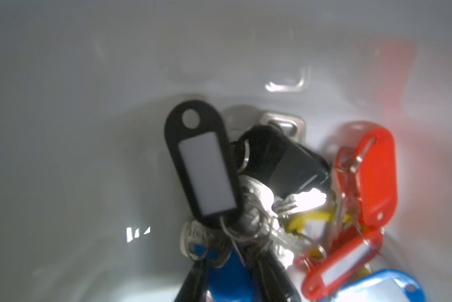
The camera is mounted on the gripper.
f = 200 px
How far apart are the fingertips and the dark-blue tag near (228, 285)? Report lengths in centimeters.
about 1.1cm
